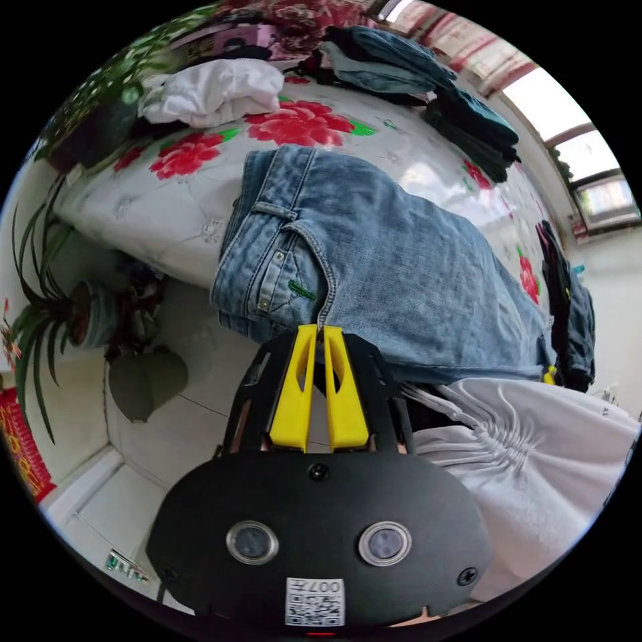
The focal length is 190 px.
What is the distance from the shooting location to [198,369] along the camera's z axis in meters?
1.00

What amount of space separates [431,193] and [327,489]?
1.625 ft

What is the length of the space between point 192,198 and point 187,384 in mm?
1163

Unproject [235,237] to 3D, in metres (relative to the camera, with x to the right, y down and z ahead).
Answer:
(-0.106, -0.106, 0.196)

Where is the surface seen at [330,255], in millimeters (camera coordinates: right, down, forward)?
(6, -82, 209)

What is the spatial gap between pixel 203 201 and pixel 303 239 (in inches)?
6.85

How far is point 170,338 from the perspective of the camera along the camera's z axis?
3.096 ft

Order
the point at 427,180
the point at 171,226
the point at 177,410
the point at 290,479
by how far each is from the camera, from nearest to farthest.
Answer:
the point at 290,479 < the point at 171,226 < the point at 427,180 < the point at 177,410

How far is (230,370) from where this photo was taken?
1040mm

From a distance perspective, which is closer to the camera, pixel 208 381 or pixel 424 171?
pixel 424 171

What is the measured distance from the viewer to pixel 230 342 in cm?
104.2

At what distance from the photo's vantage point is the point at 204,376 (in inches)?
39.53

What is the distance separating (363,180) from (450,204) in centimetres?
28.7

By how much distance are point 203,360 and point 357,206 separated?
3.850 feet

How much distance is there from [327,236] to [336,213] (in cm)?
3.5

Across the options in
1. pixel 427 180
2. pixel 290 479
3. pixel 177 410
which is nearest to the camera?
pixel 290 479

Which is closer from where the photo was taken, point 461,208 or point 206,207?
point 206,207

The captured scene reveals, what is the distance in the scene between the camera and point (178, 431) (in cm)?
92.7

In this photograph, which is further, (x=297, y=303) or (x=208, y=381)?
(x=208, y=381)

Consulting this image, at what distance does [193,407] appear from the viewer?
97.5 cm

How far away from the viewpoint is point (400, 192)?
0.23 metres

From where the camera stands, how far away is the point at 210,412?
39.40 inches

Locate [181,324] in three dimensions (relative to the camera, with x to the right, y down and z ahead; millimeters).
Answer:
(-889, -15, 970)
